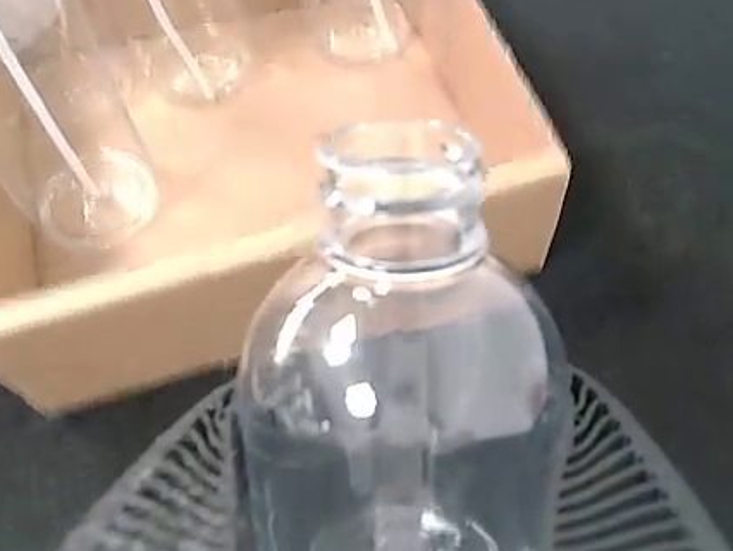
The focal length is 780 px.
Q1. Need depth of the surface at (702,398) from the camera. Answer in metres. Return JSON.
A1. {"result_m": 0.215}

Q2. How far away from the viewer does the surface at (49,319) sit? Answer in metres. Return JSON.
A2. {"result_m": 0.186}

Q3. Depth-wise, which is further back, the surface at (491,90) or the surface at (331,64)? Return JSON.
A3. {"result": "surface at (331,64)"}

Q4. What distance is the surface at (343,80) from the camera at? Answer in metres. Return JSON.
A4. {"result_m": 0.268}

